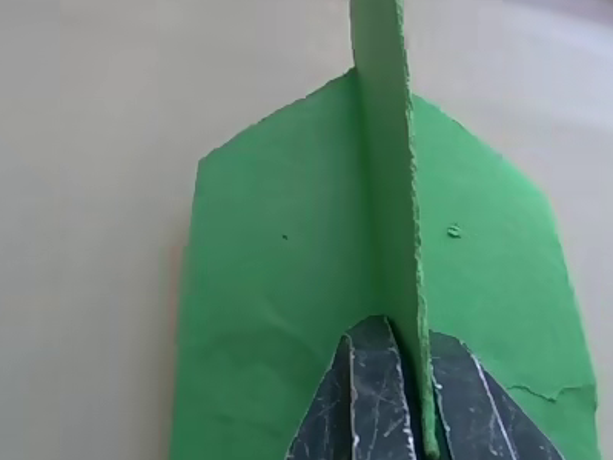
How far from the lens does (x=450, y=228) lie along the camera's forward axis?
13.2 centimetres

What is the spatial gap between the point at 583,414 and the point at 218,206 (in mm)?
86

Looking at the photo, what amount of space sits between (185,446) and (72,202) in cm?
7.7

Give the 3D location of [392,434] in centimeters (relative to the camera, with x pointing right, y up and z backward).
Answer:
(0.9, -2.2, -6.3)

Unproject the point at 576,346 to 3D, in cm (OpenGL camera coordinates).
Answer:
(5.6, -2.4, -12.0)

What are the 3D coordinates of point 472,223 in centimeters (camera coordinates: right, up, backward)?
(3.7, 0.1, -13.3)

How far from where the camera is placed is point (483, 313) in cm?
12.0

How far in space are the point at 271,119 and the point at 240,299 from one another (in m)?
0.04

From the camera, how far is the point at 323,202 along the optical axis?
0.12m

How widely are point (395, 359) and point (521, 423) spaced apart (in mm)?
17

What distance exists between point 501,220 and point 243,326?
0.208ft

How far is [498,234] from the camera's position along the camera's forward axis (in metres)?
0.13

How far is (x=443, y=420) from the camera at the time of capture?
0.07 metres

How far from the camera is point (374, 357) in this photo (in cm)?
7.5

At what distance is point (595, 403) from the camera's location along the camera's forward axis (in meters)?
0.12

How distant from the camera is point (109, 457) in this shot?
11.9 centimetres

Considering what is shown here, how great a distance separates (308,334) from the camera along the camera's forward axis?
0.361 feet

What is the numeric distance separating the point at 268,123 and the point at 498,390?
86mm
